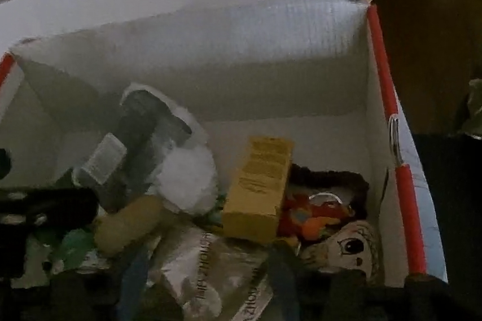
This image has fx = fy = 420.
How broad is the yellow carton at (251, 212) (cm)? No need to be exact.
3 centimetres
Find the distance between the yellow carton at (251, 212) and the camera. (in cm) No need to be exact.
22 centimetres
